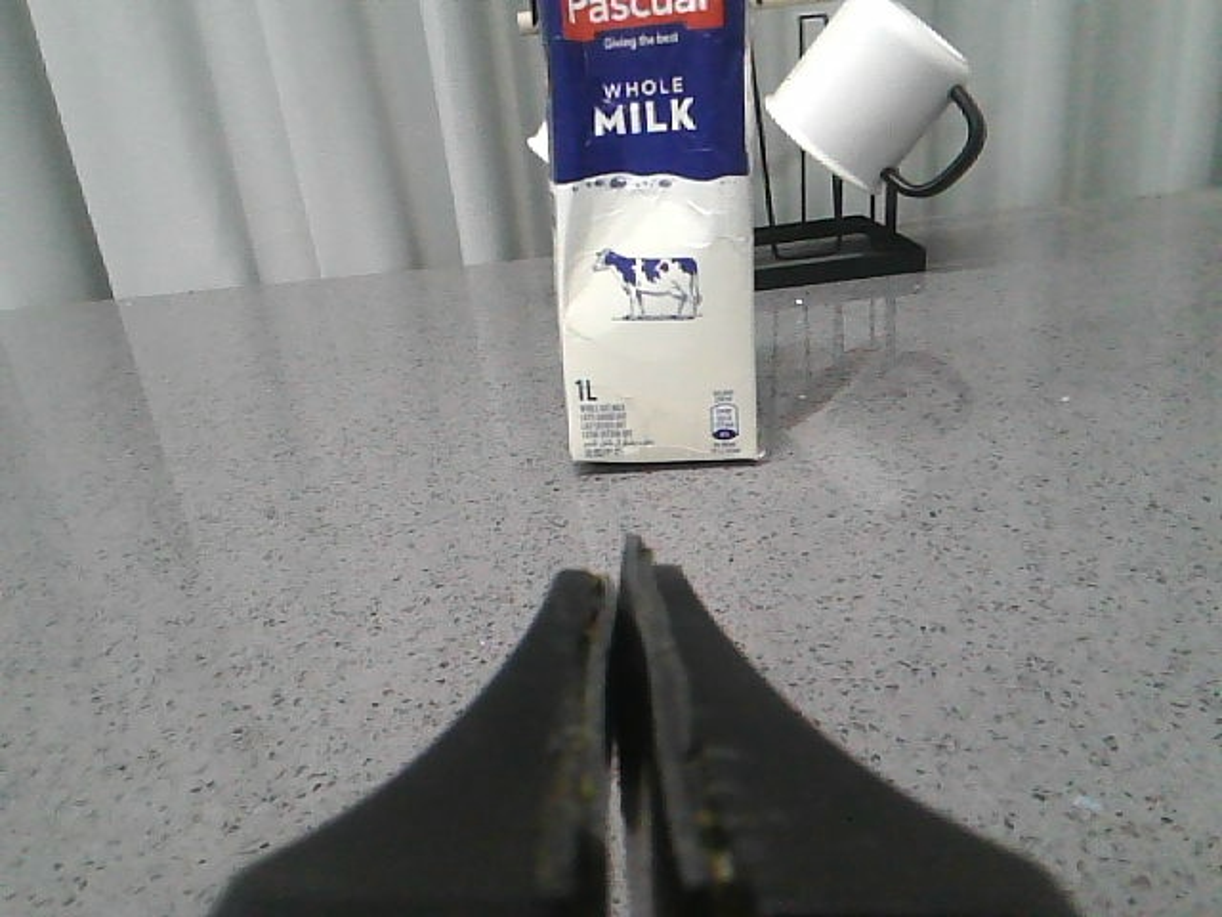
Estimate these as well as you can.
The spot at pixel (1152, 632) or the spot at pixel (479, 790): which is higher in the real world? the spot at pixel (479, 790)
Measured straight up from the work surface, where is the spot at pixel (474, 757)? 0.110 m
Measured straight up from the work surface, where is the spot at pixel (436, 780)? 0.111 m
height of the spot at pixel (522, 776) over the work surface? 0.110 m
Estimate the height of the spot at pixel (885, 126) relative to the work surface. 0.094 m
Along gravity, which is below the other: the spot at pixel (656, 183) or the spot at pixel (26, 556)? the spot at pixel (26, 556)
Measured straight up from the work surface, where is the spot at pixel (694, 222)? 0.096 m
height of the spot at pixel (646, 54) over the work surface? 0.152 m
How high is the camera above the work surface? 0.161 m
